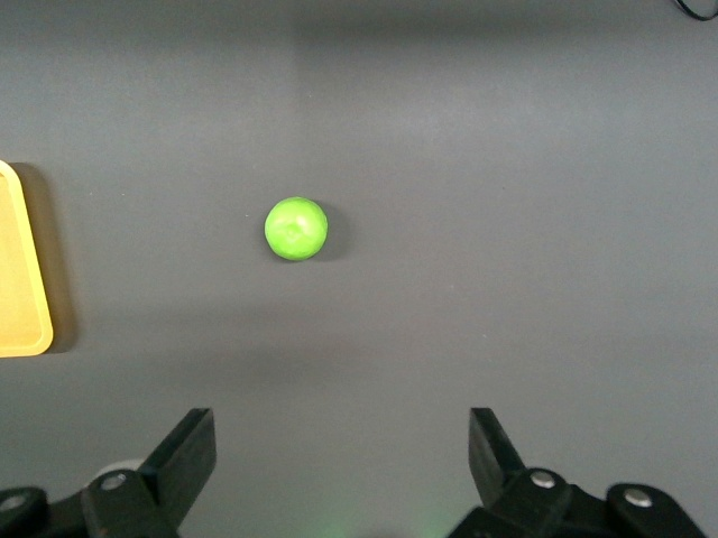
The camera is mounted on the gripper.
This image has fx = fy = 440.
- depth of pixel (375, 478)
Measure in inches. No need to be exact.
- 26 inches
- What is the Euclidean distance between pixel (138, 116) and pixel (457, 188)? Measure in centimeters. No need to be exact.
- 42 centimeters
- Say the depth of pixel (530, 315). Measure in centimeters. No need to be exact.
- 60 centimeters
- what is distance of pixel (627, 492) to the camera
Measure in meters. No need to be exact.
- 0.10 meters
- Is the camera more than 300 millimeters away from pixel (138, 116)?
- yep
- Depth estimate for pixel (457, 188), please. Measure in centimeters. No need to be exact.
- 56 centimeters
